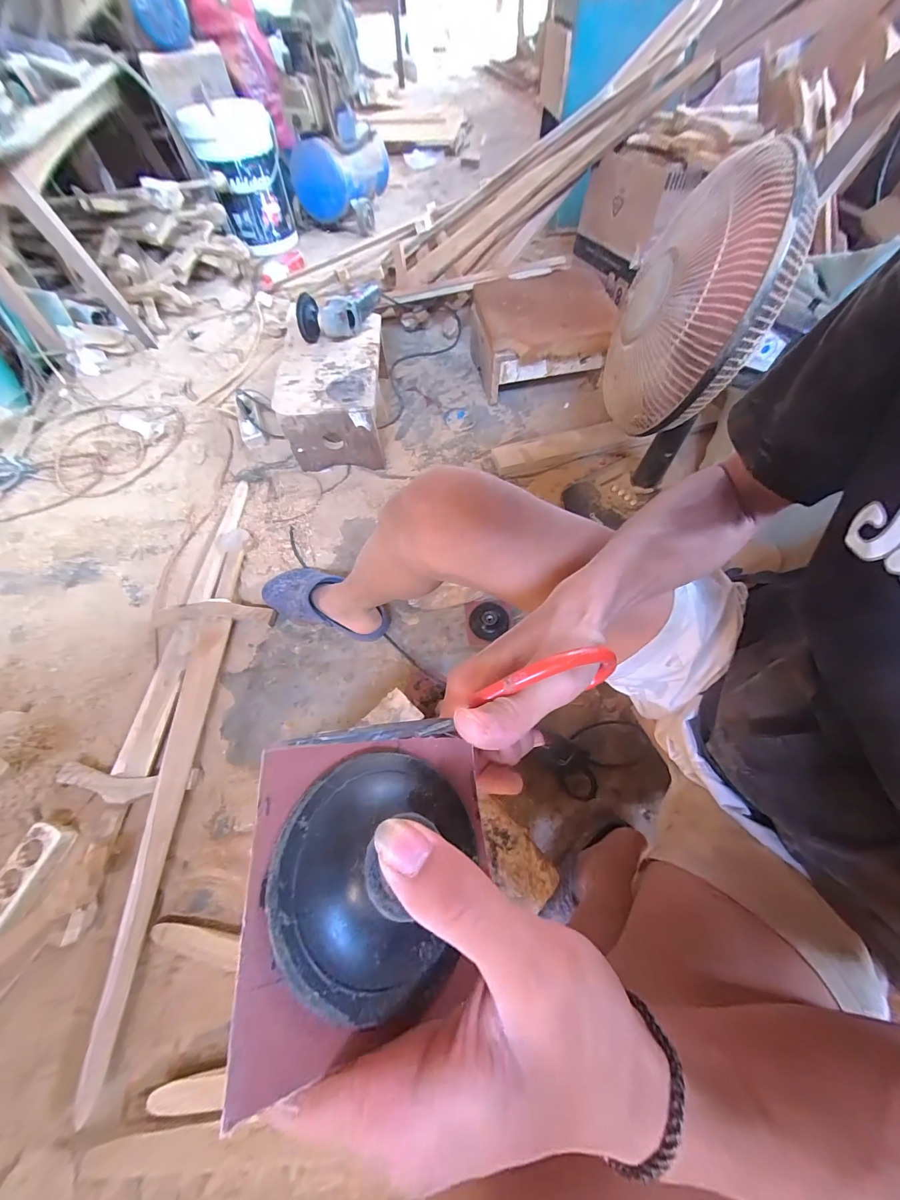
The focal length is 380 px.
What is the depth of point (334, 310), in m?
0.894
